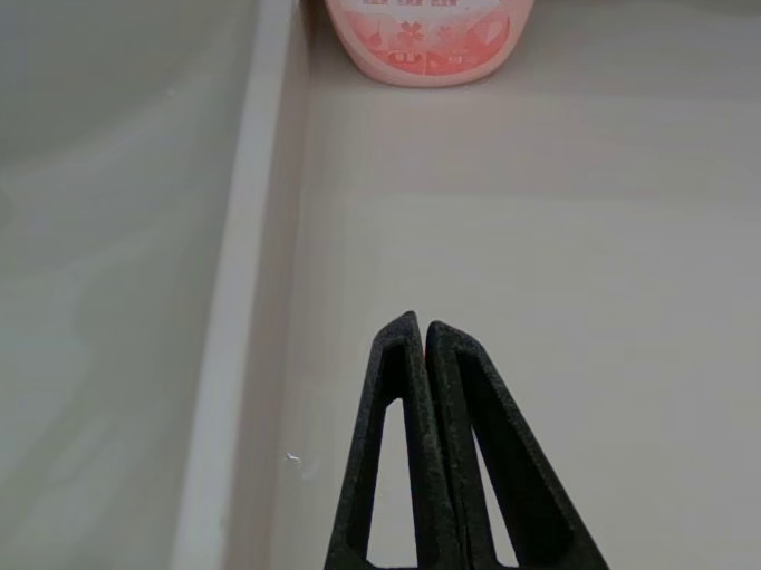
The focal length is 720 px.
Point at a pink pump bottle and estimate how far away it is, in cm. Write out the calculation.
Position in the image: (431, 26)
Opposite edges: (335, 29), (523, 29)
Size in pixels = 523 − 335 = 188 px
Real size ≈ 9.6 cm
Depth = focal length × real size ÷ size in pixels = 720 × 9.6 ÷ 188 = 36.8 cm
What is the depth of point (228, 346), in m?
0.249
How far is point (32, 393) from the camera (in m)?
0.341
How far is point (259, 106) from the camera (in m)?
0.302
